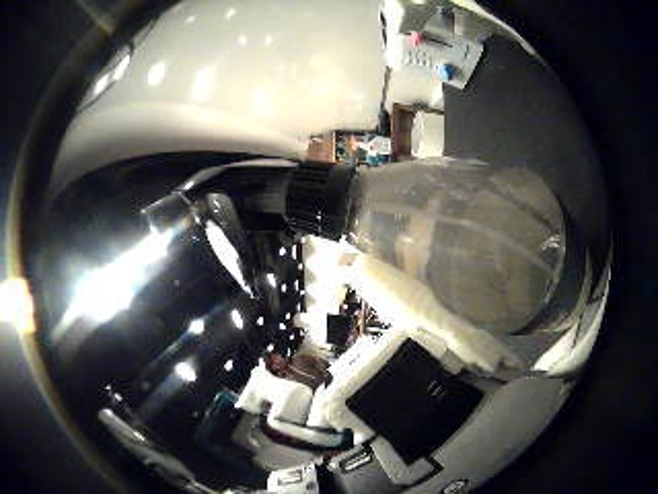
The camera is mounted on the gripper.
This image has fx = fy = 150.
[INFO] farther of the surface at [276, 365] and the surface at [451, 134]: surface at [276, 365]
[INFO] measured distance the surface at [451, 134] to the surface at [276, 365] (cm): 221.0
